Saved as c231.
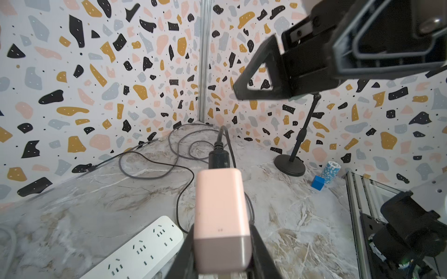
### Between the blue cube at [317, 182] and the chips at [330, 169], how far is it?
roughly 6.2 centimetres

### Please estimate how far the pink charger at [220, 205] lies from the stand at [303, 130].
roughly 56.0 centimetres

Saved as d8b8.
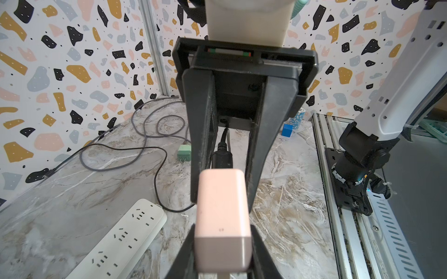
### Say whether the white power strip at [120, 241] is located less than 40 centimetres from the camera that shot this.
yes

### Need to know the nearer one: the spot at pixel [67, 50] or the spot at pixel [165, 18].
the spot at pixel [67, 50]

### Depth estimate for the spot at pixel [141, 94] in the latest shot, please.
roughly 69.8 centimetres

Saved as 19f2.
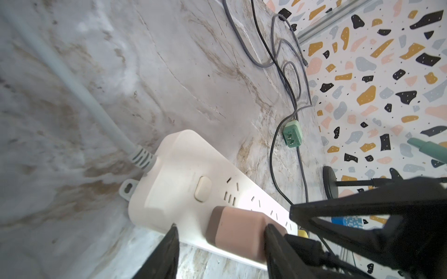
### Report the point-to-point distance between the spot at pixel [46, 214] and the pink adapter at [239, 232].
roughly 10.9 centimetres

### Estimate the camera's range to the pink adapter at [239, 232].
roughly 10.1 centimetres

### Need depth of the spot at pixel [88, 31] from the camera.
roughly 11.5 centimetres

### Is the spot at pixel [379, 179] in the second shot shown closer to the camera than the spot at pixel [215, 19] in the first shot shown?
yes

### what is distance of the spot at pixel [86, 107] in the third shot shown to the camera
roughly 10.5 centimetres

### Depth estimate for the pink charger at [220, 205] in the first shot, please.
roughly 7.0 centimetres

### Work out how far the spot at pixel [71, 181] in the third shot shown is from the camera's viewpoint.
roughly 9.4 centimetres

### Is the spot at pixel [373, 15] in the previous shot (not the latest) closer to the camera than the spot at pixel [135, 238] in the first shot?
no

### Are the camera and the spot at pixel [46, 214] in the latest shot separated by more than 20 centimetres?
no

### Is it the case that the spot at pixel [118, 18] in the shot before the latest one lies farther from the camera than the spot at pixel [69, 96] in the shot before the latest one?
yes

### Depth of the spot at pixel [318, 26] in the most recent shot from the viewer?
roughly 57.0 centimetres

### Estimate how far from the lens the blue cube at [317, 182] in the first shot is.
roughly 52.9 centimetres

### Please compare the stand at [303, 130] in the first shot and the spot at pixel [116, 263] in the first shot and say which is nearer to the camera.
the spot at pixel [116, 263] in the first shot

